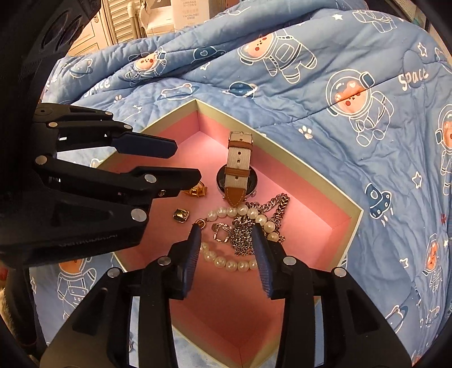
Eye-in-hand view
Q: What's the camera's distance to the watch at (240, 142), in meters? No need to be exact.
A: Approximately 0.12 m
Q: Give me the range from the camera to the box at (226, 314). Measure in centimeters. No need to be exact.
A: Approximately 11 cm
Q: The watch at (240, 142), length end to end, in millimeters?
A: Approximately 58 mm
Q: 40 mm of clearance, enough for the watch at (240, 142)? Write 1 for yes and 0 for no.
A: 1
